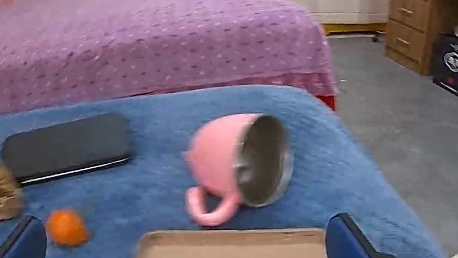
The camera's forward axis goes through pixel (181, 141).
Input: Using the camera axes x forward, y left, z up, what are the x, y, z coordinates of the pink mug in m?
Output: [0.261, -0.032, -0.027]
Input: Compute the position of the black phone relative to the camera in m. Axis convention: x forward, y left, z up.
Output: [0.363, 0.102, -0.022]
